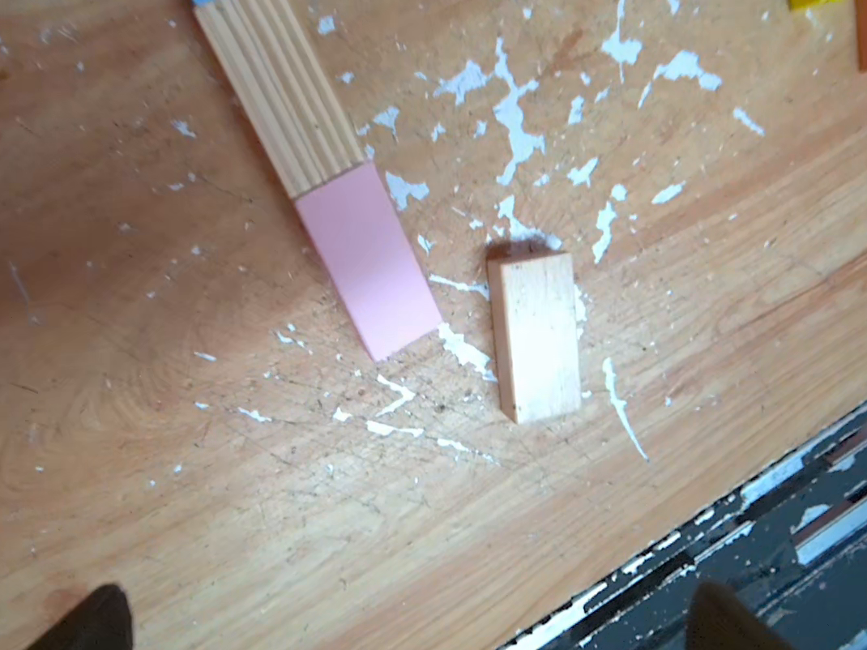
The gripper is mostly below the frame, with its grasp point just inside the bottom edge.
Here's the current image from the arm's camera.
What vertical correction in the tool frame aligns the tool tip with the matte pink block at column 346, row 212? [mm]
up 31
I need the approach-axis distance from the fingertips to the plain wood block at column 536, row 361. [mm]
114
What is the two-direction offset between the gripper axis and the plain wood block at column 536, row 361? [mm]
right 50, then down 24
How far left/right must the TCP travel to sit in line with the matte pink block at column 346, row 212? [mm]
left 20
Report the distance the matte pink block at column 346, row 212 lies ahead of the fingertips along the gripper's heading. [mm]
113
